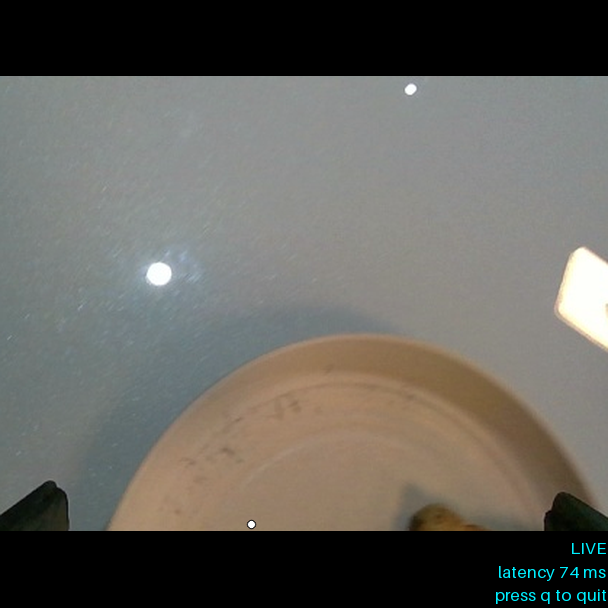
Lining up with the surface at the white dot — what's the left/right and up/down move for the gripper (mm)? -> left: 8 mm and down: 89 mm
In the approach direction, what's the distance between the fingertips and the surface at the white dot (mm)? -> 89 mm
